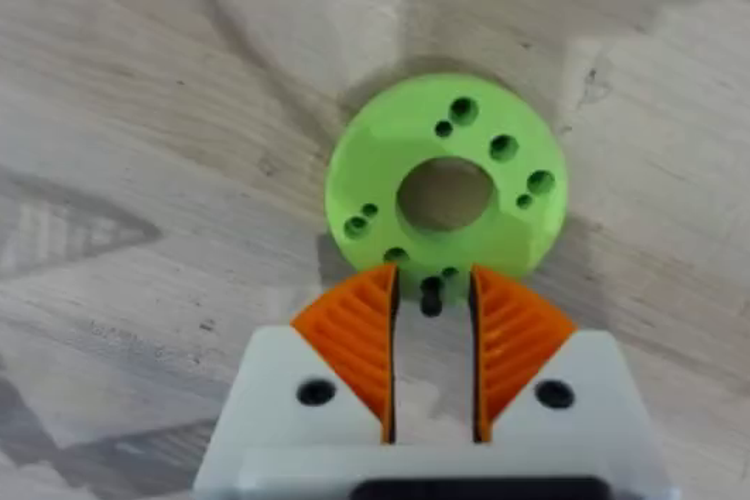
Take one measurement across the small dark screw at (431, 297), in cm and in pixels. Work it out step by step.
Actual size ≈ 1.6 cm
Opposite edges: (431, 277), (431, 317)
Apparent size = 317 - 277 = 40 px
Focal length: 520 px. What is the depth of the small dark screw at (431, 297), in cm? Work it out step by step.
Depth = focal length · actual size / apparent size = 520 · 1.6 / 40 = 20.8 cm
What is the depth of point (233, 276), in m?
0.22
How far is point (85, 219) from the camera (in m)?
0.21
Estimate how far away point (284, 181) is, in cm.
20.4
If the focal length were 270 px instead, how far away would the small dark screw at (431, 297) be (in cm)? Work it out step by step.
Depth = focal length · actual size / apparent size = 270 · 1.6 / 40 = 10.8 cm
